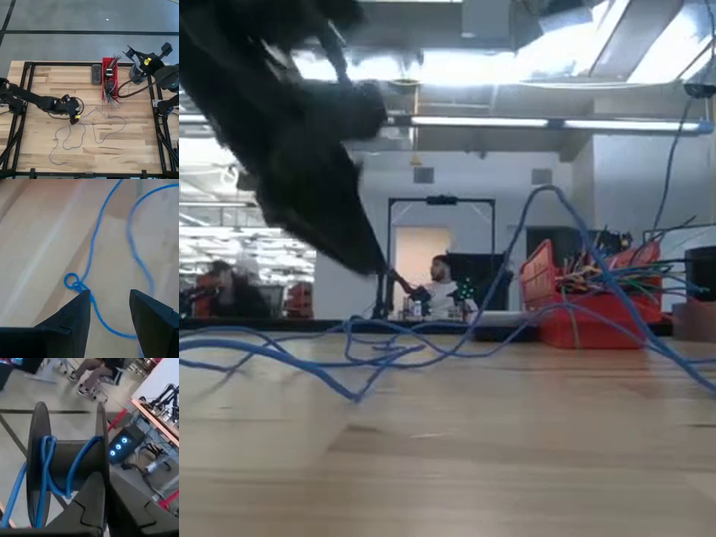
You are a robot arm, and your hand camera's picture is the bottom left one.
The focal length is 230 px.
depth order pixel 32,358 vs the black spool @ 66,467 - farther ... pixel 32,358
camera depth of pixel 114,427 (m) ... 3.32
closer to camera (pixel 136,506 vs pixel 174,498) ... pixel 136,506
